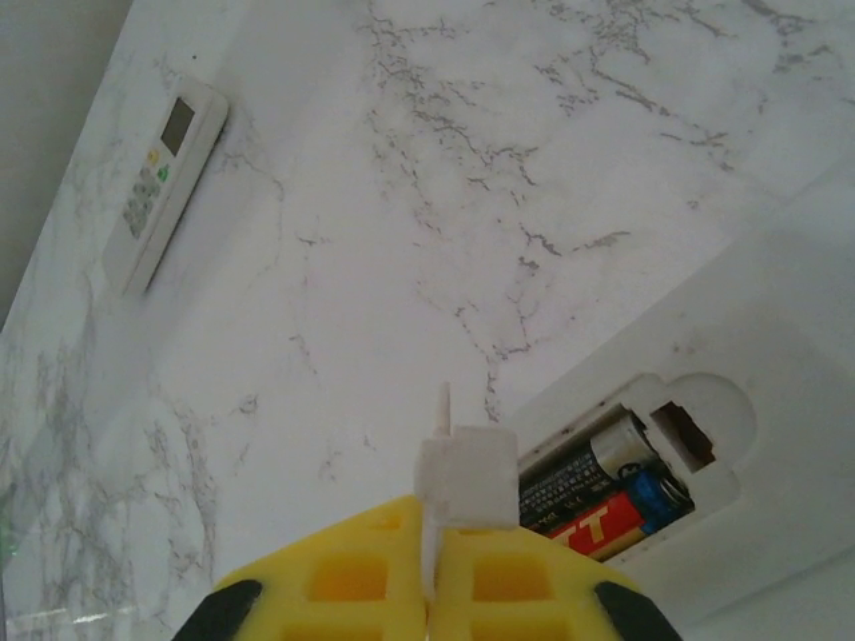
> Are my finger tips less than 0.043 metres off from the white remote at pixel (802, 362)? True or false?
false
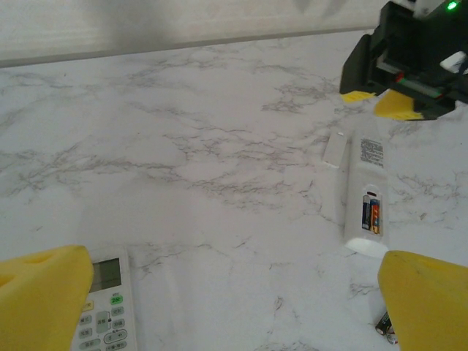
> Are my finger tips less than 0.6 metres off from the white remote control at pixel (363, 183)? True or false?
true
